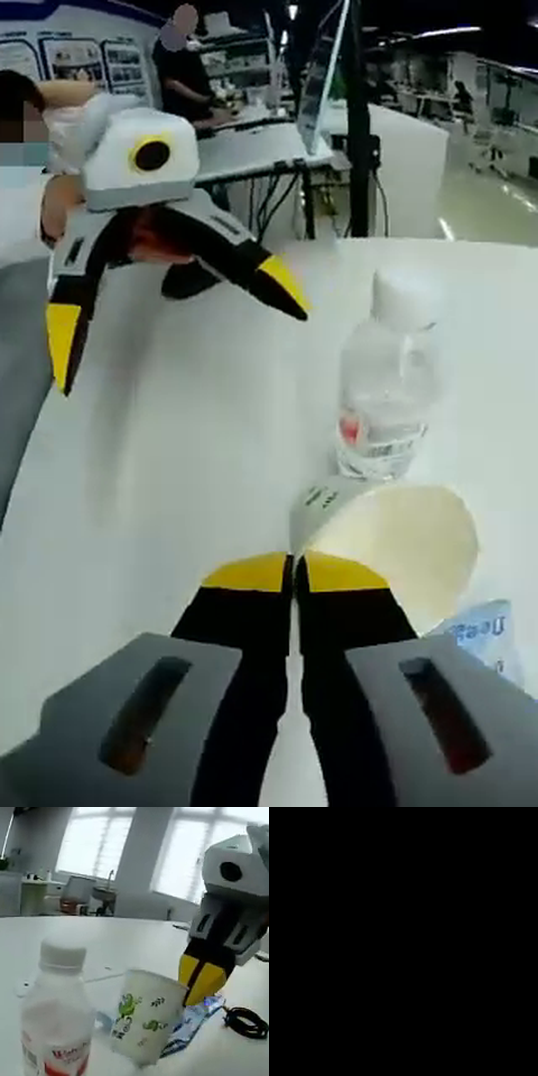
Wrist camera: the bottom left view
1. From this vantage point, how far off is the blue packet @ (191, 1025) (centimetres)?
40.5 centimetres
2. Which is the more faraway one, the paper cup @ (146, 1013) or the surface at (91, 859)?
the surface at (91, 859)
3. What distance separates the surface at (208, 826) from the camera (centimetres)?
257.8 centimetres
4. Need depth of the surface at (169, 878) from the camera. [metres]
2.926 metres
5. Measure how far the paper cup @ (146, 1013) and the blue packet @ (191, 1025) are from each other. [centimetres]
23.8 centimetres
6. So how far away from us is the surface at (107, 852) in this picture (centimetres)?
360.1 centimetres
